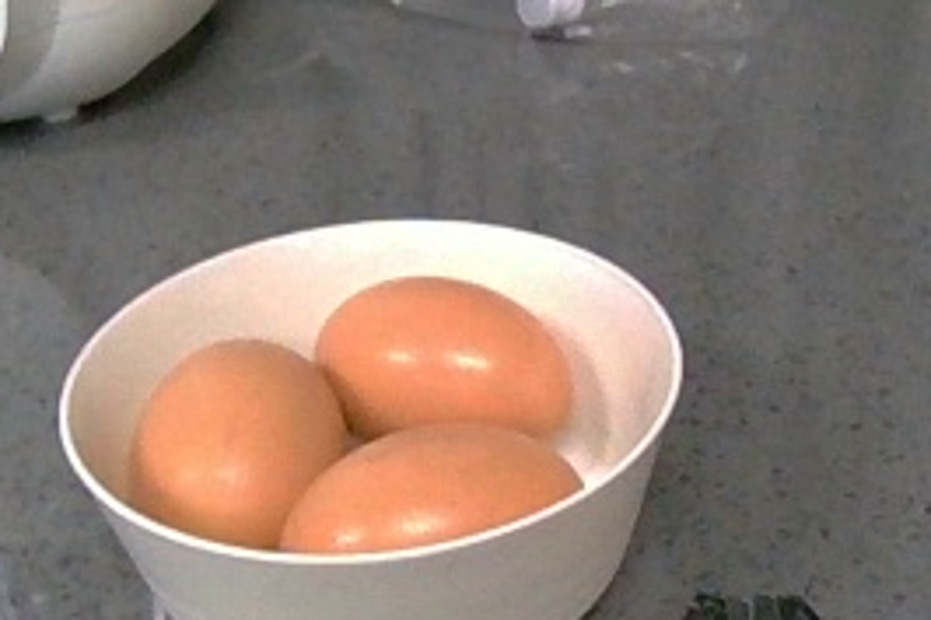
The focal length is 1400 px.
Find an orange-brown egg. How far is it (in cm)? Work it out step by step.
Position in the image: (425, 348)
Edges: (316, 357), (565, 357)
Apparent span = 565 - 316 = 249 px
Physical span ≈ 5.2 cm
Depth = focal length × physical span / apparent span = 1400 × 5.2 / 249 = 29.2 cm
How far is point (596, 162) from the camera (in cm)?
46.4
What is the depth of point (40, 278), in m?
0.396
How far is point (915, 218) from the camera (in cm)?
42.5
